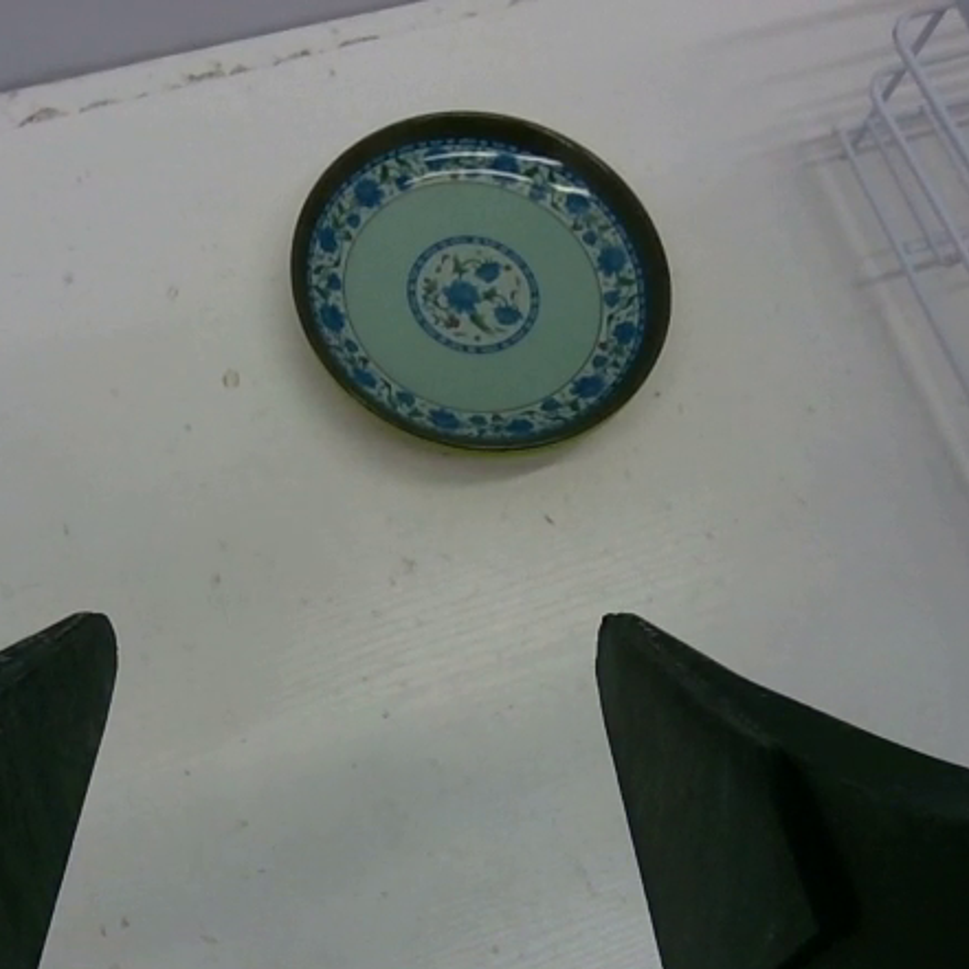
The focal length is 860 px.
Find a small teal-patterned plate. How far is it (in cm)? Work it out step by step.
Pixel: (484, 295)
Endpoints: (293, 281), (669, 281)
Apparent span = 669 - 293 = 376 px
Physical span ≈ 14.9 cm
Depth = focal length × physical span / apparent span = 860 × 14.9 / 376 = 34.1 cm
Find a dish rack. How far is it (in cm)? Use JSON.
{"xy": [963, 152], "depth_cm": 33.9}
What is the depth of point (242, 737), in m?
0.317
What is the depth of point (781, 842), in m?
0.081
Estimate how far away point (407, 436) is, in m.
0.347
